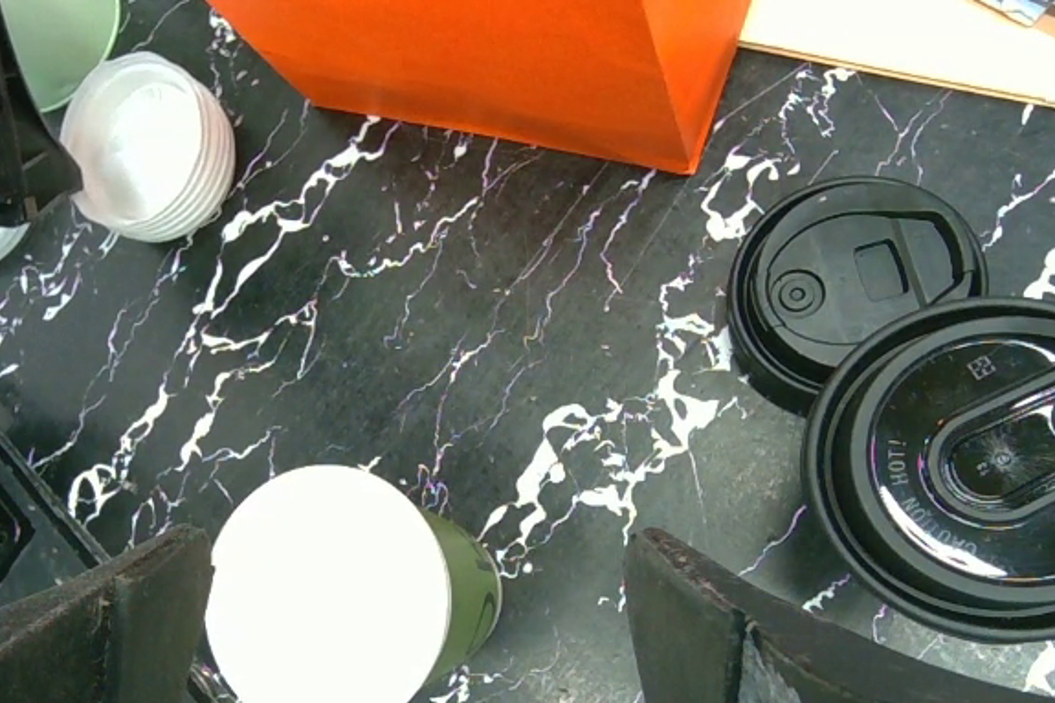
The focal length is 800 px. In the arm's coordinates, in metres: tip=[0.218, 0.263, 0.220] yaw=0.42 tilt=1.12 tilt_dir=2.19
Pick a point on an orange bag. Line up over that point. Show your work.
Orange bag: pixel (589, 78)
Spot straight below the gripper: (609, 583)
Gap right in the image ≈ 0.017 m, ignoring height (the point only appears left of the landing spot because of the viewpoint)
Gap up in the image ≈ 0.178 m
Image right, in the arm's axes = (cos(yaw), sin(yaw)) = (cos(0.42), sin(0.42)) = (0.913, 0.408)
Image up, in the arm's axes = (-sin(yaw), cos(yaw)) = (-0.408, 0.913)
Move = gap right · image right + gap up · image up = 0.017 · (0.913, 0.408) + 0.178 · (-0.408, 0.913) = (-0.057, 0.169) m
New position = tip + move = (0.218, 0.263) + (-0.057, 0.169) = (0.161, 0.432) m
Length of the move = √((-0.057)² + 0.169²) = 0.178 m
Lined up to begin with (within 0.02 m)? 0.178 ≥ 0.02, so no
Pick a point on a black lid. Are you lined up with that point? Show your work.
Black lid: pixel (859, 252)
Spot straight below the gripper: (609, 583)
Gap right in the image ≈ 0.104 m
Gap up in the image ≈ 0.116 m
Image right, in the arm's axes = (cos(yaw), sin(yaw)) = (cos(0.42), sin(0.42)) = (0.913, 0.408)
Image up, in the arm's axes = (-sin(yaw), cos(yaw)) = (-0.408, 0.913)
Move = gap right · image right + gap up · image up = 0.104 · (0.913, 0.408) + 0.116 · (-0.408, 0.913) = (0.048, 0.148) m
New position = tip + move = (0.218, 0.263) + (0.048, 0.148) = (0.266, 0.411) m
Length of the move = √(0.048² + 0.148²) = 0.156 m
Lined up (within 0.02 m)? 0.156 ≥ 0.02, so no
